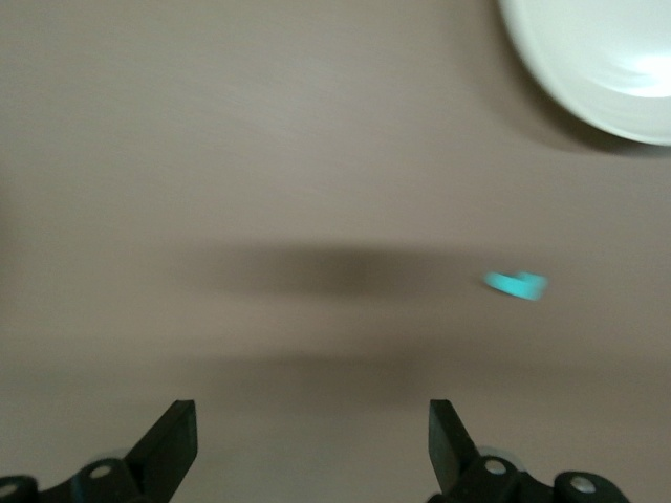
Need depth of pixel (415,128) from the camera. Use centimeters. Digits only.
23.6
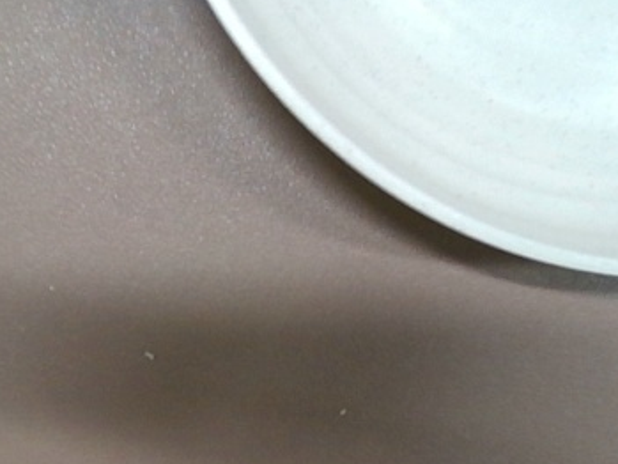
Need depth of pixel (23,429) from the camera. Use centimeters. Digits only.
14.2
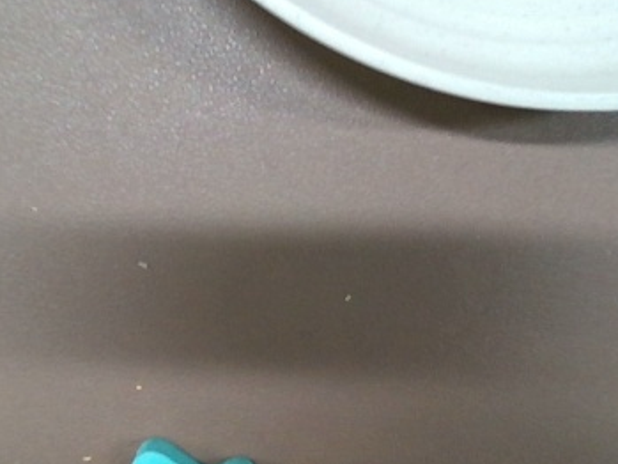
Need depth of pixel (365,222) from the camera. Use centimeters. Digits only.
14.7
